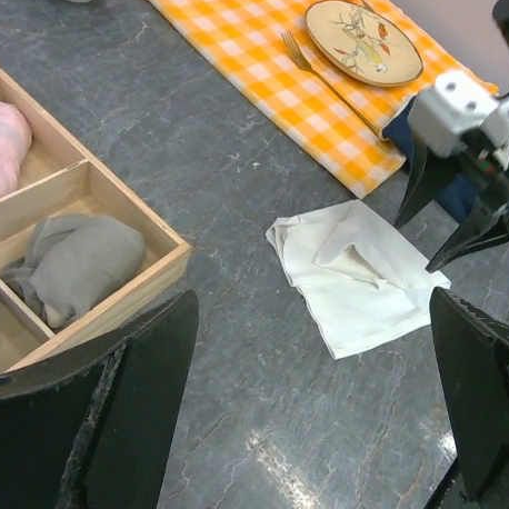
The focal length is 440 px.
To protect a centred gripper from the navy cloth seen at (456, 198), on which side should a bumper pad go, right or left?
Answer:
right
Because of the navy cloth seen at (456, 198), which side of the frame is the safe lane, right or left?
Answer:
left
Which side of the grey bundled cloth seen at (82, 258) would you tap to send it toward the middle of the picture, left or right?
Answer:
left
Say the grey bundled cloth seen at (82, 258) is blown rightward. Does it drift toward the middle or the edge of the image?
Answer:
the middle
